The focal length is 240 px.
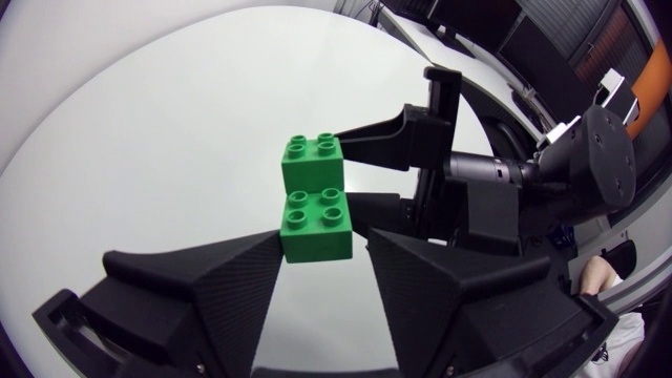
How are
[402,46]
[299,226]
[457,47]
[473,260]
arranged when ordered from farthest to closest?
[457,47], [402,46], [299,226], [473,260]

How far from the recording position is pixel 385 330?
275mm

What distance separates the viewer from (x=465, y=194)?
0.115 meters

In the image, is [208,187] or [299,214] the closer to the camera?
[299,214]

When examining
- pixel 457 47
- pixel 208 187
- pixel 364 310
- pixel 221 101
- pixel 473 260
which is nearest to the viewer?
pixel 473 260

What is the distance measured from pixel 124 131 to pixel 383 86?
23.39 inches

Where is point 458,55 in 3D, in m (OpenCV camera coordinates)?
(0.730, -0.632, 1.047)

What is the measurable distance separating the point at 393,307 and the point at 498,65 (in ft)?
7.018

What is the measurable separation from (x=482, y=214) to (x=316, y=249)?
87 mm

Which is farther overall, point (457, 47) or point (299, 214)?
point (457, 47)

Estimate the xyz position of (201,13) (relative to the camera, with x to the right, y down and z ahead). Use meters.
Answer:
(-0.373, -0.475, 0.532)

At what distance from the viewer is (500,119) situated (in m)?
1.060

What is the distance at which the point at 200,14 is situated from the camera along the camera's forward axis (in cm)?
53.0

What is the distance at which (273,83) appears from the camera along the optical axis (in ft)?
1.523

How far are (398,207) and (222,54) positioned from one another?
1.694 feet

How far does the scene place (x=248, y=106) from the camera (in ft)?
1.352

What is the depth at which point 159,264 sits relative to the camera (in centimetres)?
5.2

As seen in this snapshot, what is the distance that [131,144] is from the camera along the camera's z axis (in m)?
0.300

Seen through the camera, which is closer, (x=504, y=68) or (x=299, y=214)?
(x=299, y=214)

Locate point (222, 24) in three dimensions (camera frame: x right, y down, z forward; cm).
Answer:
(-29.6, -42.1, 54.8)

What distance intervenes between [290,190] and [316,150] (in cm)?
2.5

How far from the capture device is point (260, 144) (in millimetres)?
378

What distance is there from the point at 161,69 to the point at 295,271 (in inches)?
19.25
